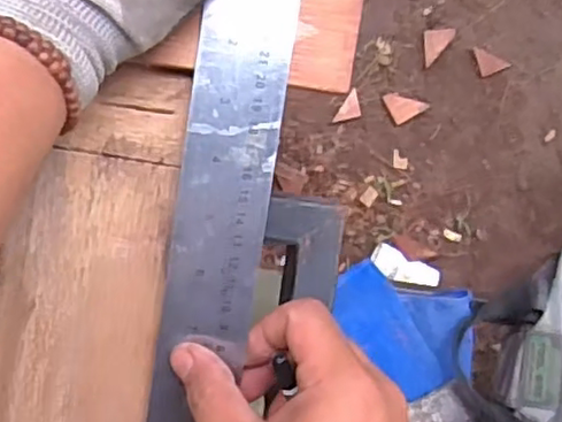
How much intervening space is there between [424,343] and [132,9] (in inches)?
26.36

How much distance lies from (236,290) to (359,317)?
1.819 feet

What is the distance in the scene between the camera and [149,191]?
0.338 metres

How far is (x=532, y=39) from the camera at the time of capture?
1496 millimetres

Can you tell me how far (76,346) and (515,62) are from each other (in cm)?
133.4

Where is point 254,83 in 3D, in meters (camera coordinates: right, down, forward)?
(-0.011, -0.055, 0.325)

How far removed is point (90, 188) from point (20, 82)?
0.096 metres

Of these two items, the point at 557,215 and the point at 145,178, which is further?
the point at 557,215

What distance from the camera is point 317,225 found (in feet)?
1.517

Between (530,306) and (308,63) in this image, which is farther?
(530,306)

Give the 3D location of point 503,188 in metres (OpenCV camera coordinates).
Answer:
(0.448, -0.046, 1.512)

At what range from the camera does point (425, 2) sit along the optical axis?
147.9 centimetres

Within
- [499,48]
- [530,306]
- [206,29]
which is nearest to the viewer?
[206,29]

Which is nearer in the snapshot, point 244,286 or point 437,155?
point 244,286

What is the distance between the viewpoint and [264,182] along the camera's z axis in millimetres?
329

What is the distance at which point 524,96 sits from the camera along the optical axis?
4.937 feet

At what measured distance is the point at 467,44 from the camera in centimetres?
149.2

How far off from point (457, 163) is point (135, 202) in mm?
1248

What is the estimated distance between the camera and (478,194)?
1517 mm

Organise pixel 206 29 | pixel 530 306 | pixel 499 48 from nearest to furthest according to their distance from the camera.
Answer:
pixel 206 29 → pixel 530 306 → pixel 499 48

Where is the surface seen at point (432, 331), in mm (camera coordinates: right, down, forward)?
(175, 139, 865)

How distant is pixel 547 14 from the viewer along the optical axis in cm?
149.1

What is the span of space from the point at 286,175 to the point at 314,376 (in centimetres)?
120.1
